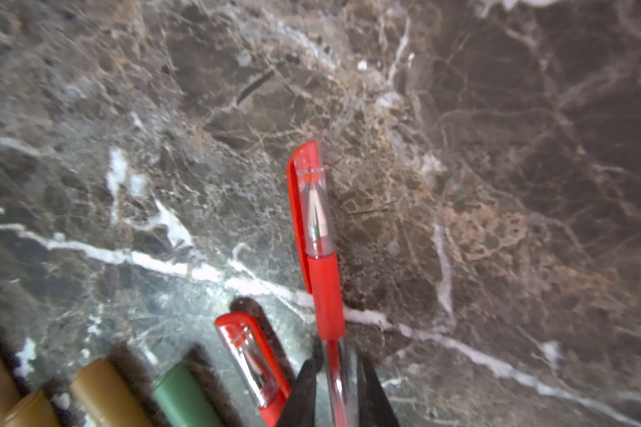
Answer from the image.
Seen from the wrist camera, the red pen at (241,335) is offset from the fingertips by 1.4 inches to the left.
